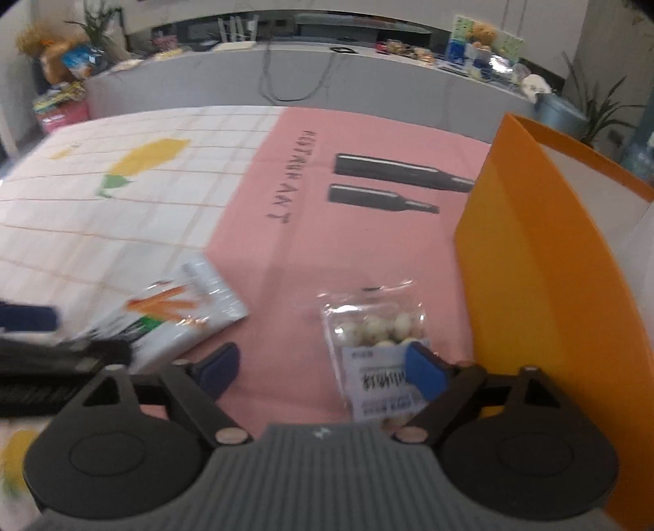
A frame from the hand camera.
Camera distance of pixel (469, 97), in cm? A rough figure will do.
About 111 centimeters from the camera.
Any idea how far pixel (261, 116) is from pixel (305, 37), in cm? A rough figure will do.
Best guess: 134 centimeters.
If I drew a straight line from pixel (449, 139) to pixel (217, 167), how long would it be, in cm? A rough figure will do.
Roughly 28 centimeters in a straight line.
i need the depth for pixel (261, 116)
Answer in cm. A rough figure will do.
Around 34 centimeters.
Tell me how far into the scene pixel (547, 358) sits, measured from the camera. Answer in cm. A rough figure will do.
The camera is 10 centimeters from pixel (547, 358).
